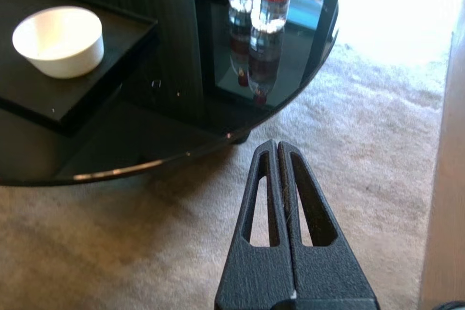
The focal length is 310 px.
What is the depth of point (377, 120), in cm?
101.7
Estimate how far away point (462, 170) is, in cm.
95.1
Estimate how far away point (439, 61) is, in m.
1.190
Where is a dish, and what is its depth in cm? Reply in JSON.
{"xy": [58, 40], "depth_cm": 48.1}
